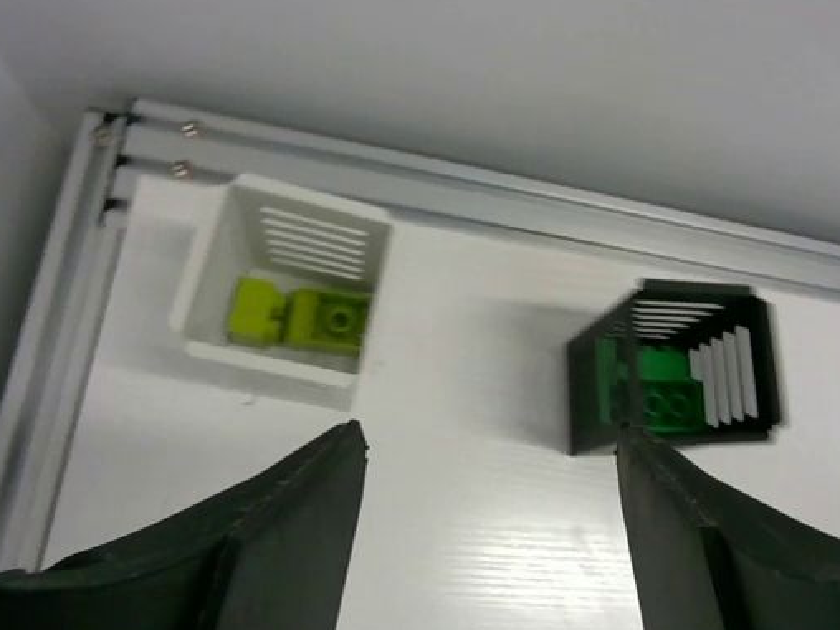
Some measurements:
do i go right to grab the white bin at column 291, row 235? Answer yes or no.
no
If the gripper moves 10 cm in the direction it points, is it still short of the yellow-green lego at column 324, row 318, or not? Answer yes or no.
yes
The yellow-green lego at column 324, row 318: left or right of the hand?
left
